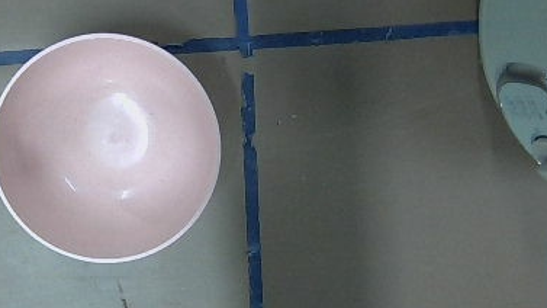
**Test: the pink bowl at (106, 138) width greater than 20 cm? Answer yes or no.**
No

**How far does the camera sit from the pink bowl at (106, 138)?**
49.1 cm

